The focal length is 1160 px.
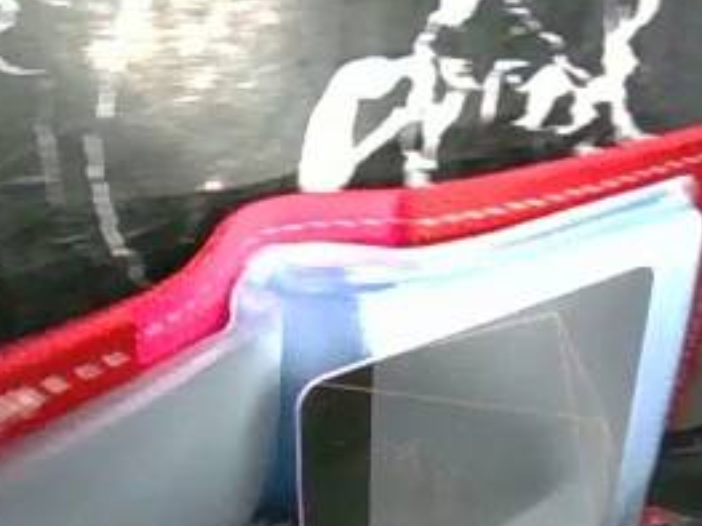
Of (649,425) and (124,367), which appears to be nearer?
(124,367)

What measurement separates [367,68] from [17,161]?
0.133 ft

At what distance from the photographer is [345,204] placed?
14.3 cm

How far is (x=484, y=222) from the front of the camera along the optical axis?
0.146m

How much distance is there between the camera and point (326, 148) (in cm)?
14.0

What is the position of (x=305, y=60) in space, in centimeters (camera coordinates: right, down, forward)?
(-0.5, -2.2, 13.4)

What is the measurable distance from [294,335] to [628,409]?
0.054 m

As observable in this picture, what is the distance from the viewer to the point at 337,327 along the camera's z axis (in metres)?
0.132

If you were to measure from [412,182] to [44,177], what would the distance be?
4.5 centimetres

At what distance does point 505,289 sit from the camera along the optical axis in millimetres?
139

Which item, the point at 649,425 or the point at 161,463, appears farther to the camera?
the point at 649,425

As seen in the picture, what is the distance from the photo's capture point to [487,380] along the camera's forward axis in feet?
0.470

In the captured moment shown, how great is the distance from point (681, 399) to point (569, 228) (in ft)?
0.195

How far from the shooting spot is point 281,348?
0.135 m

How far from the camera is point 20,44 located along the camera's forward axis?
0.389 feet

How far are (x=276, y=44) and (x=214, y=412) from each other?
0.136ft

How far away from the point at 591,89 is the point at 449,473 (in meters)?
0.055

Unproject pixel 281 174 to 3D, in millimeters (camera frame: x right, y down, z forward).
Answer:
(-8, -10, 138)

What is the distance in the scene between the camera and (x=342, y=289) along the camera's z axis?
13.2 cm

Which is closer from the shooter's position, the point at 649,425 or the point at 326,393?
the point at 326,393

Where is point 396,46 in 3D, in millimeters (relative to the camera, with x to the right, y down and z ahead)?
(6, -25, 139)
